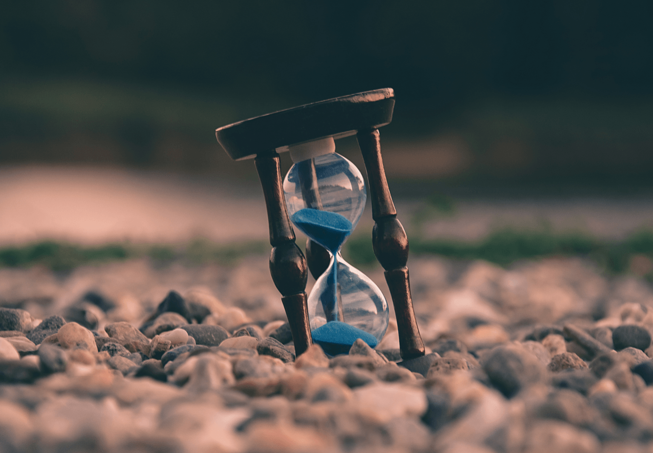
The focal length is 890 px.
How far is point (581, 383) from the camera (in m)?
0.38
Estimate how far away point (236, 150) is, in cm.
45.3
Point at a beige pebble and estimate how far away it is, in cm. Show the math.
Pixel: (76, 338)
Endpoints: (58, 331), (96, 345)
Size in pixels = √((96 − 58)² + (345 − 331)²) = 40 px
Physical size ≈ 2.0 cm
Distance from the camera = focal length × physical size / size in pixels = 890 × 2.0 / 40 = 44.5 cm
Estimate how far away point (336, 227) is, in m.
0.45
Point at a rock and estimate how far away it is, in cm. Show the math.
Pixel: (390, 401)
Endpoints: (354, 399), (426, 402)
Size in pixels = √((426 − 354)² + (402 − 399)²) = 72 px
Physical size ≈ 2.8 cm
Distance from the camera = focal length × physical size / size in pixels = 890 × 2.8 / 72 = 34.6 cm
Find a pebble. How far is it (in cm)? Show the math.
Pixel: (512, 369)
Endpoints: (482, 363), (545, 375)
Size in pixels = √((545 − 482)² + (375 − 363)²) = 64 px
Physical size ≈ 2.7 cm
Distance from the camera = focal length × physical size / size in pixels = 890 × 2.7 / 64 = 37.5 cm
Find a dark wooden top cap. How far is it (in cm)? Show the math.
Pixel: (307, 123)
Endpoints: (219, 142), (393, 103)
Size in pixels = √((393 − 219)² + (142 − 103)²) = 178 px
Physical size ≈ 8.8 cm
Distance from the camera = focal length × physical size / size in pixels = 890 × 8.8 / 178 = 44.0 cm
